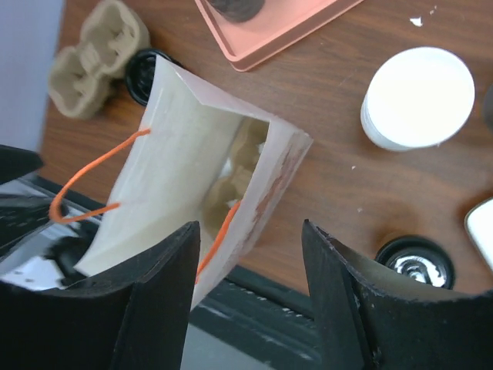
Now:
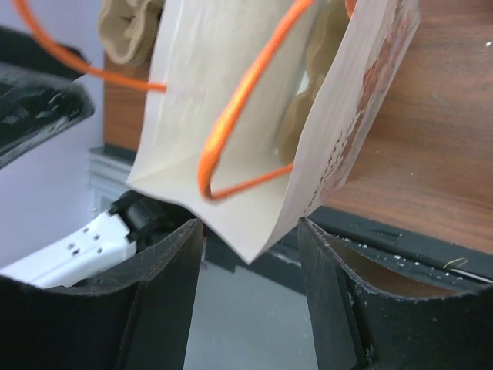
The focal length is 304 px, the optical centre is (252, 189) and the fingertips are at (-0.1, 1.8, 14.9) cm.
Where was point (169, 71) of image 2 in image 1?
[123, 193]
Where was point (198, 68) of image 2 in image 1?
[144, 184]
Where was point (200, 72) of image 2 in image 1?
[145, 189]
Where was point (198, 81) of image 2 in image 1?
[143, 192]
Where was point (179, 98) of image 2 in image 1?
[127, 206]
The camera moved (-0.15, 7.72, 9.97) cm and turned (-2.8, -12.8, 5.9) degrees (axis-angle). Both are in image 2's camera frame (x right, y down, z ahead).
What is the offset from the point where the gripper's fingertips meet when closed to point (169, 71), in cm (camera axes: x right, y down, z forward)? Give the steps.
Same point in image 1: (123, 193)
Lens distortion: small
Corrected for the turn = (123, 193) rotated by (2.8, 12.8, -5.9) degrees = (198, 187)
Parallax in y = 187 - 71 = 116 px
Pixels from centre = 187 - 189 = -2 px
Depth = (focal length · move down - pixels from centre · move ahead) / parallax = (304 · 7.72 - (-2) · 9.97) / 116 = (2346.88 - (-19.94)) / 116 = 2366.82 / 116 = 20.4 cm
Right of the camera ≈ -5.7 cm
Down from the camera ≈ -8.0 cm
Offset = (right, down, depth) - fingertips = (-5.7, -8.0, 20.4) - (-0.1, 1.8, 14.9) = (-5.6, -9.8, 5.5) cm
Would the fingertips close on that exact spot? no
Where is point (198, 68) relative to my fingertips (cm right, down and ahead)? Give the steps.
Same point in image 1: (144, 184)
Lens distortion: small
Corrected for the turn = (144, 184) rotated by (2.8, 12.8, -5.9) degrees = (215, 177)
Parallax in y = 177 - 68 = 109 px
Pixels from centre = 177 - 189 = -12 px
Depth = (focal length · move down - pixels from centre · move ahead) / parallax = (304 · 7.72 - (-12) · 9.97) / 109 = (2346.88 - (-119.64)) / 109 = 2466.52 / 109 = 22.6 cm
Right of the camera = (x - centre x) · depth / focal length = (198 - 252) · 22.6 / 304 = -4.0 cm
Down from the camera = (y - centre y) · depth / focal length = (68 - 189) · 22.6 / 304 = -9.0 cm
Offset = (right, down, depth) - fingertips = (-4.0, -9.0, 22.6) - (-0.1, 1.8, 14.9) = (-3.9, -10.8, 7.7) cm
Would the fingertips close on that exact spot? no
